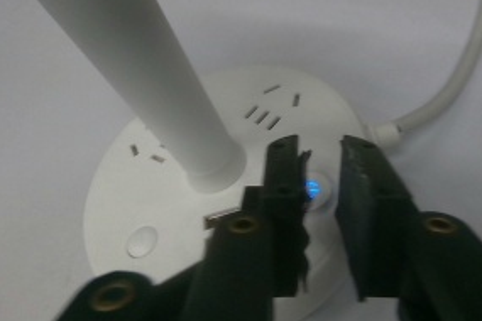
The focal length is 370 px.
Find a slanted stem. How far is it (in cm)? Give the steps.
Position in the image: (137, 48)
Opposite edges: (101, 74), (165, 19)
Size in pixels = sqrt((165 - 101)**2 + (74 - 19)**2) = 84 px
Physical size ~ 2.2 cm
Depth = focal length * physical size / size in pixels = 370 * 2.2 / 84 = 9.7 cm
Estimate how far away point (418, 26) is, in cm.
20.6
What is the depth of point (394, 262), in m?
0.076
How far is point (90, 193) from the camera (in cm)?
15.1
